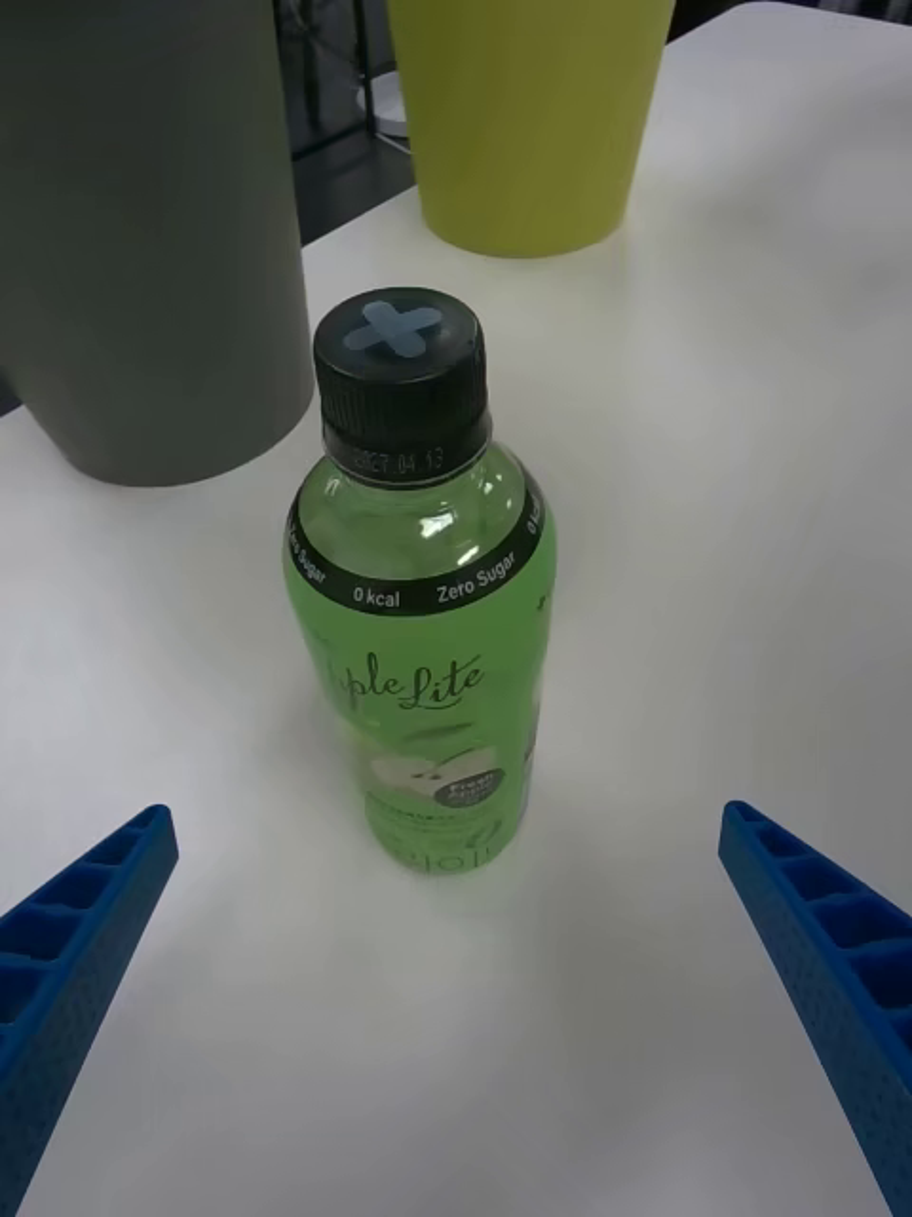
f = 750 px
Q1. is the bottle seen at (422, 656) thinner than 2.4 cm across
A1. no

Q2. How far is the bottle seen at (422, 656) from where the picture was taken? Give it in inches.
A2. approximately 6.1 in

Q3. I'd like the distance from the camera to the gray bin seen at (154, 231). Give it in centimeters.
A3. approximately 30.0 cm

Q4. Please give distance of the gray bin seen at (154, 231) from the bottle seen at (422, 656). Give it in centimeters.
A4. approximately 24.7 cm

